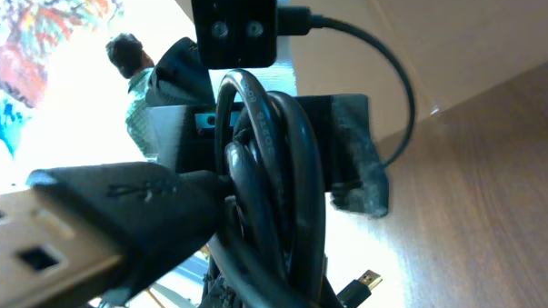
sensor-to-spot at <390, 292> distance: 50 centimetres
the spot at <197, 67> depth (from camera): 24 centimetres
farther from lens, the spot at <60, 104> or the spot at <364, 238>: the spot at <60, 104>
nearer to lens (the spot at <103, 92> / the spot at <306, 41>): the spot at <306, 41>
the spot at <103, 92> to the spot at <197, 67> straight line: 311 centimetres
depth to the spot at <355, 88>: 81 centimetres
